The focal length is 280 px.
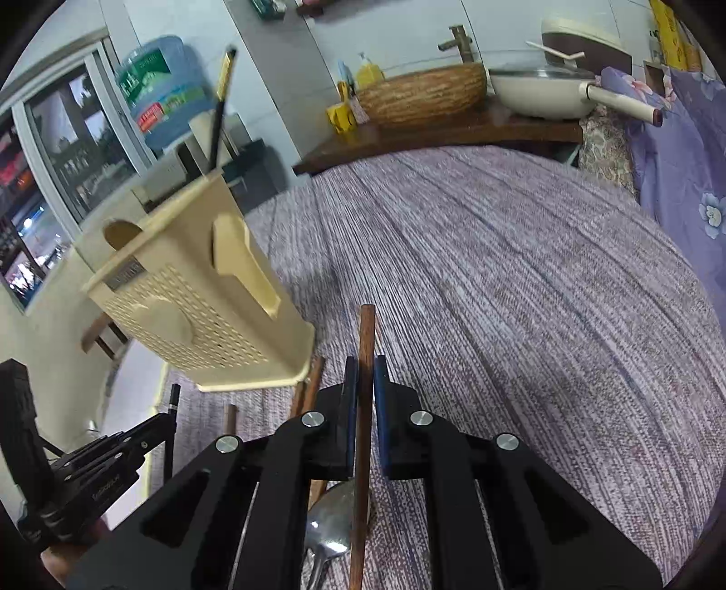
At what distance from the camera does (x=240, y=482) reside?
0.171ft

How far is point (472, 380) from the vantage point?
0.529ft

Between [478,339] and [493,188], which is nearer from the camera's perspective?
[478,339]

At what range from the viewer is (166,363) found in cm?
28.4

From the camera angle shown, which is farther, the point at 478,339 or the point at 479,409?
the point at 478,339

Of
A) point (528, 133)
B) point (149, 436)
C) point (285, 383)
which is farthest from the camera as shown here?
point (528, 133)

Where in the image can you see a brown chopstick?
[365,344]

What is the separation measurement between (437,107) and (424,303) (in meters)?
0.566

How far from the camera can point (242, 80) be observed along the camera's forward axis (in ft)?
2.002

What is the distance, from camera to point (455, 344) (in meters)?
0.184

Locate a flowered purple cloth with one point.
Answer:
[681,172]

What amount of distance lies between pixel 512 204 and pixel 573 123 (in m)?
0.425

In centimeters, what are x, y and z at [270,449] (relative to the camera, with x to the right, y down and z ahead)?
(-2.3, 3.9, 5.9)

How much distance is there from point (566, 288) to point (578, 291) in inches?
0.42

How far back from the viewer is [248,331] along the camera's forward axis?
0.162 meters

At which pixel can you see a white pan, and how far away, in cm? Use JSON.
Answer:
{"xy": [539, 91], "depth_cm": 37.2}

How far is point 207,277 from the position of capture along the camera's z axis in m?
0.130

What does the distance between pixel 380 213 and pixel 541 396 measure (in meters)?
0.281

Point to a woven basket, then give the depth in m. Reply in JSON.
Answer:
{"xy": [421, 91], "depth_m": 0.507}

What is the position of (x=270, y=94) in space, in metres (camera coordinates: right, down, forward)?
(-0.279, -0.595, 0.645)

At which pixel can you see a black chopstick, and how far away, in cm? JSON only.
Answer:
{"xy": [220, 105], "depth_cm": 12.7}

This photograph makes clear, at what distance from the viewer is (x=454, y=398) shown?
0.519 feet
